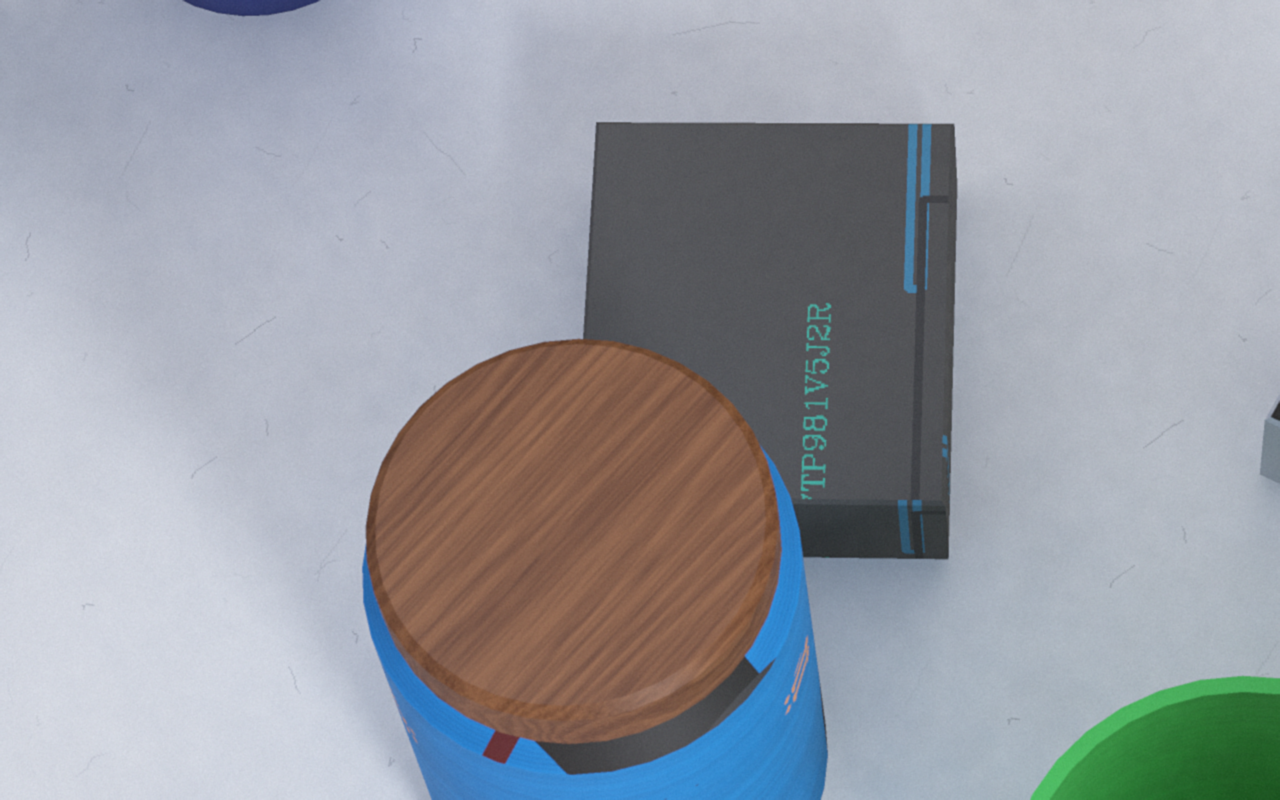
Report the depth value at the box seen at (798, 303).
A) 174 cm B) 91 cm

B

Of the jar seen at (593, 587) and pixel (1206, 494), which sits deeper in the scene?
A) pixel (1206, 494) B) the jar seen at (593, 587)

A

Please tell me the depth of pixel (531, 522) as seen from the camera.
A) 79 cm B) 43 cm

A

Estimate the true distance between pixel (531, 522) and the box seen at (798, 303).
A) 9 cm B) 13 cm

B

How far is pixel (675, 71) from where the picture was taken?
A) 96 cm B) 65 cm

A

